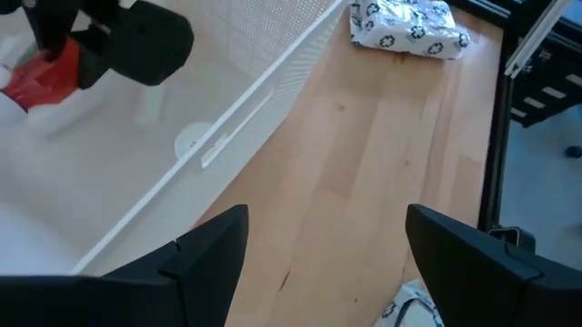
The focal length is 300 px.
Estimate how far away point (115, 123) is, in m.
0.346
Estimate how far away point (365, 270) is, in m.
0.353
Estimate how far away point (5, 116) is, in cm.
32.4
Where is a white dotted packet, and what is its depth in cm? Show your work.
Location: (395, 25)
Endpoints: (351, 29), (461, 29)
Apparent size = 461 − 351 = 110 px
Actual size ≈ 16.7 cm
Distance from the camera = focal length × actual size ÷ apparent size = 300 × 16.7 ÷ 110 = 45.5 cm
